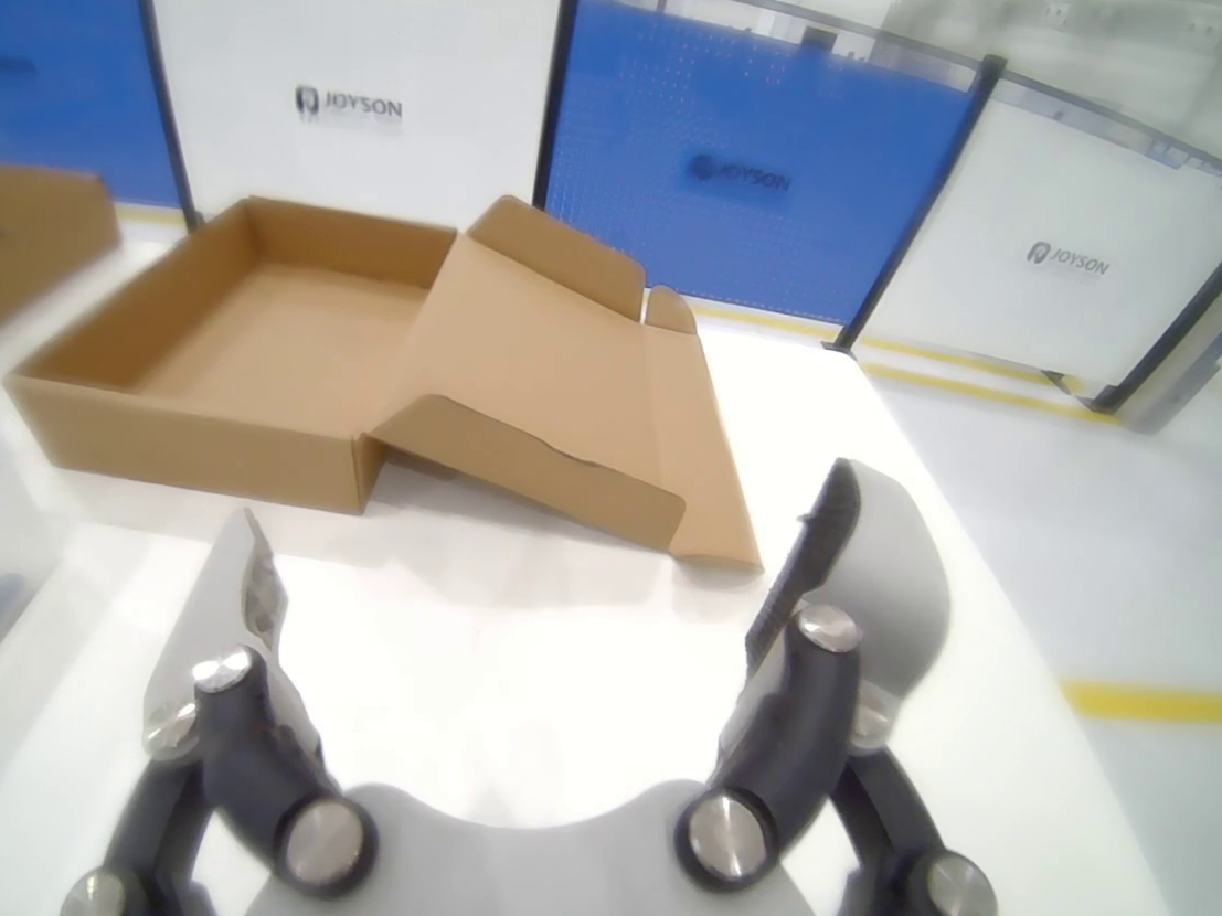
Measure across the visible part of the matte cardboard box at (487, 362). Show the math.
Actual span: about 48.8 cm
Opposite edges: (99, 309), (713, 394)
Span in pixels = sqrt((713 - 99)^2 + (394 - 309)^2) = 620 px
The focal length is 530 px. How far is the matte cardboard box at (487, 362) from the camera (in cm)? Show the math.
Distance from the camera = focal length * actual span / span in pixels = 530 * 48.8 / 620 = 41.7 cm
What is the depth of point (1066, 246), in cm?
218.8
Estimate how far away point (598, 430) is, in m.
0.39
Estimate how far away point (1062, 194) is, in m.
2.04
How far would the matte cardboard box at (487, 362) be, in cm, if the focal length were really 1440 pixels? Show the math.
Distance from the camera = focal length * actual span / span in pixels = 1440 * 48.8 / 620 = 113.3 cm
